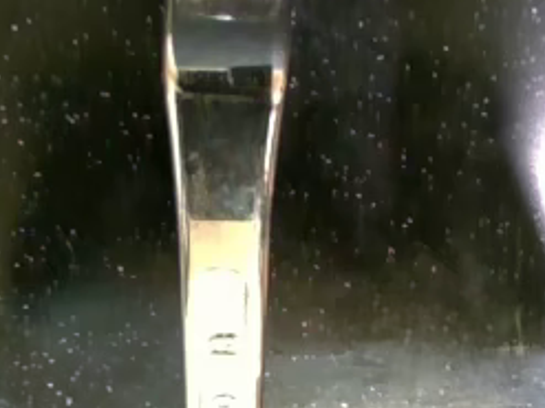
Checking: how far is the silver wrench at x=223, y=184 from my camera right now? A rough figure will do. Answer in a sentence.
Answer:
The silver wrench at x=223, y=184 lies at roughly 0.10 metres from the camera.
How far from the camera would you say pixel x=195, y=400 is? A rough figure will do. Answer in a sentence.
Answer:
The estimated depth of pixel x=195, y=400 from the camera is 0.11 metres.
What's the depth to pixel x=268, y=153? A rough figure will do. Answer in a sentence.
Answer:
The camera is separated from pixel x=268, y=153 by 0.09 metres.
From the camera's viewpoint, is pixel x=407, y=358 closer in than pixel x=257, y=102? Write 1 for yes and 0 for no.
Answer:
0
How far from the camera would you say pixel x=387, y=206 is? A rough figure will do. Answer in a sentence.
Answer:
The distance between the lens and pixel x=387, y=206 is 0.11 metres.
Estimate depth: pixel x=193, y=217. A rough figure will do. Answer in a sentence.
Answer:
Along the camera's viewing axis, pixel x=193, y=217 is 0.10 metres out.
